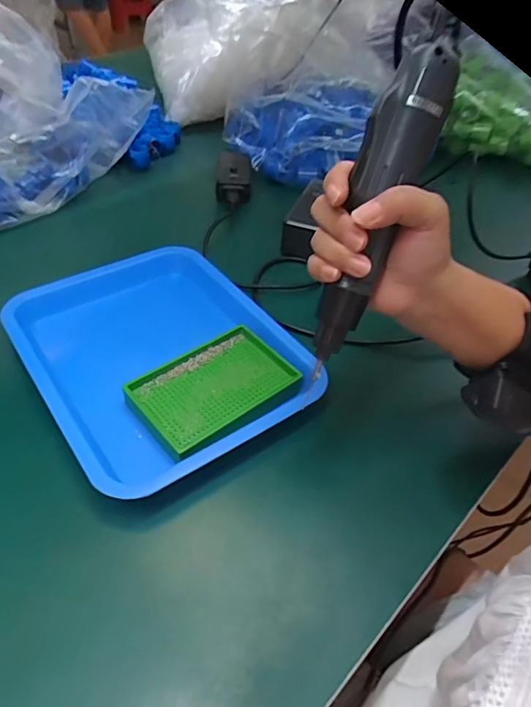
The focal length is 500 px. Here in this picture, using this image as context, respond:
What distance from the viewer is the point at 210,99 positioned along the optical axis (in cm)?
94.8

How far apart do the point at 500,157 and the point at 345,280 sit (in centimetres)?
74.9

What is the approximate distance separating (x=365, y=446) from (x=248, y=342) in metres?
0.153

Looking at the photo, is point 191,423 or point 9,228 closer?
point 191,423

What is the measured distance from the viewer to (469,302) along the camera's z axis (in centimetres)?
35.9

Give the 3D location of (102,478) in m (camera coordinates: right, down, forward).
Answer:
(-0.122, 0.093, 0.375)

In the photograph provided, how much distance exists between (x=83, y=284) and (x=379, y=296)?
1.149 feet

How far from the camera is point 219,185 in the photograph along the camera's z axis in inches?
29.35

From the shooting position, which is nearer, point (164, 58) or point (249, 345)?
point (249, 345)

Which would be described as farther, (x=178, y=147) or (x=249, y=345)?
(x=178, y=147)

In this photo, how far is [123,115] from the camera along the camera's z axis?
0.791 m

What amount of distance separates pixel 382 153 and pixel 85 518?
337 millimetres

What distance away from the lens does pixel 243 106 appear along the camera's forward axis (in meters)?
0.826

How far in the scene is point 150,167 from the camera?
2.740ft

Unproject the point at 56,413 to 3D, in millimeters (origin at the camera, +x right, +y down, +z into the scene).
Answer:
(-174, 50, 418)

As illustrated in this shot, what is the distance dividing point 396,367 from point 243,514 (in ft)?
0.751

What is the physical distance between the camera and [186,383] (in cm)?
46.3

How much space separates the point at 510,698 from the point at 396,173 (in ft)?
0.967

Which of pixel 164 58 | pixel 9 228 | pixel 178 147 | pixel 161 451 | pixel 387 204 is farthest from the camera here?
pixel 164 58

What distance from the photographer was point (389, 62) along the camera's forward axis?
103.8 centimetres

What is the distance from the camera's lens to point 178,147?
2.906 ft

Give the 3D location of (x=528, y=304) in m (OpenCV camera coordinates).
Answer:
(0.197, -0.037, 0.376)

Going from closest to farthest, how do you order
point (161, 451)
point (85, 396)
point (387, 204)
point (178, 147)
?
point (387, 204) → point (161, 451) → point (85, 396) → point (178, 147)
